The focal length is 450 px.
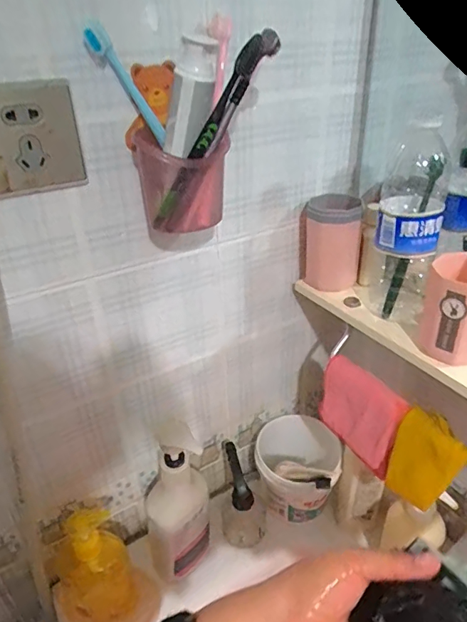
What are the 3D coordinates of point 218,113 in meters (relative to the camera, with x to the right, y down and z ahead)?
(-0.012, -0.157, 0.361)

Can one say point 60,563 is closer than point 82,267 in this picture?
No

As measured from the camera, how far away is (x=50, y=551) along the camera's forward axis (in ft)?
2.033

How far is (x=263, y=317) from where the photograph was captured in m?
0.620

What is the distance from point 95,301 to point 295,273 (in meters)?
0.267

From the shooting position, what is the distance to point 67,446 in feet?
1.802

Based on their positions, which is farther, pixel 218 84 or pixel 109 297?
pixel 109 297

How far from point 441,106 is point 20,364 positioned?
0.614 metres

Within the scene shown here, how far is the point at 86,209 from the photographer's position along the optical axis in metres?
0.432

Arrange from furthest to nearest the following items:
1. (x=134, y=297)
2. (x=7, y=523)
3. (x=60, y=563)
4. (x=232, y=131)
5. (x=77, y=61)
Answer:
(x=60, y=563) → (x=7, y=523) → (x=134, y=297) → (x=232, y=131) → (x=77, y=61)

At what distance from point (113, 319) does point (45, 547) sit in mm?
350

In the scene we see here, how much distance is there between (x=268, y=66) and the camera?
0.455 m

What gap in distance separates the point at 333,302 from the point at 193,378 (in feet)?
0.685

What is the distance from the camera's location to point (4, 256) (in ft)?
1.342

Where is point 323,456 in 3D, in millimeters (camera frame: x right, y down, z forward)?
(145, 234, 729)

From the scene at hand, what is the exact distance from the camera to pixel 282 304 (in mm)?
627

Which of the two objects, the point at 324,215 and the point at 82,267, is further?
the point at 324,215

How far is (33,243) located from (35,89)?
0.443ft

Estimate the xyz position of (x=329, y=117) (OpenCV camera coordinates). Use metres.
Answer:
(0.110, -0.221, 0.520)

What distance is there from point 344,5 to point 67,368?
48.0cm

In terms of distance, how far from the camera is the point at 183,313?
0.546 m

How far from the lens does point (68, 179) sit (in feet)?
1.336

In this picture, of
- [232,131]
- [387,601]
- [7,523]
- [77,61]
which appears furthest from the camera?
[7,523]
